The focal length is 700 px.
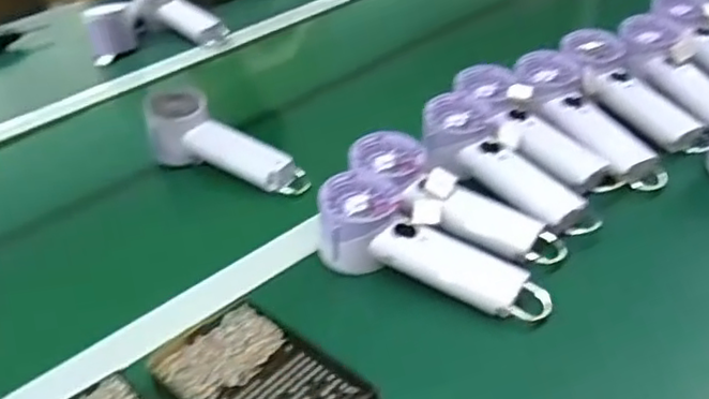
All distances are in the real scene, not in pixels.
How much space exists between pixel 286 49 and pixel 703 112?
3.104 ft

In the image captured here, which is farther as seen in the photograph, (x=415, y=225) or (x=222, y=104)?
(x=222, y=104)

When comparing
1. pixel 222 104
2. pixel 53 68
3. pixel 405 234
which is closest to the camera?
pixel 405 234

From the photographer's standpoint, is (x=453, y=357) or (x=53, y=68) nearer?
(x=453, y=357)

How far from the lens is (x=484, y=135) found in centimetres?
65.9

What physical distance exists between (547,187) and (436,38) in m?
1.025

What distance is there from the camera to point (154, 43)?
41.54 inches

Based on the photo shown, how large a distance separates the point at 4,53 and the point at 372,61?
29.59 inches

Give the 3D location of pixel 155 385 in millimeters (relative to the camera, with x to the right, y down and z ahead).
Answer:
(-135, 127, 479)

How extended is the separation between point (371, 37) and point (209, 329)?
1.124 m

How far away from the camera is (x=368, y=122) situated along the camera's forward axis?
160.0cm

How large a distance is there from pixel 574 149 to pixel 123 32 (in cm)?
68.4

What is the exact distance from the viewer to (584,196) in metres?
0.626

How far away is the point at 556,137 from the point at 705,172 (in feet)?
0.454

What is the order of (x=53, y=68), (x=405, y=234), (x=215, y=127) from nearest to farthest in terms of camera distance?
(x=405, y=234), (x=215, y=127), (x=53, y=68)

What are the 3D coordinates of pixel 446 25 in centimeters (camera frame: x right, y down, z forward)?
(20.5, -39.0, 157.5)

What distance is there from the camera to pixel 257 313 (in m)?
0.527

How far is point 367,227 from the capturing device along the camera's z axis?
556 millimetres

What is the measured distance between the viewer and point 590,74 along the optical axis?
70.1 cm

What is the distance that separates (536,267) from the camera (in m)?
0.562

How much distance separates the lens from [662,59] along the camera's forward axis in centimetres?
75.5

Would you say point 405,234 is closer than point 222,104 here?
Yes

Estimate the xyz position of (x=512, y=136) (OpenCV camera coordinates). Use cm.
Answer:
(14.7, -5.8, 65.5)
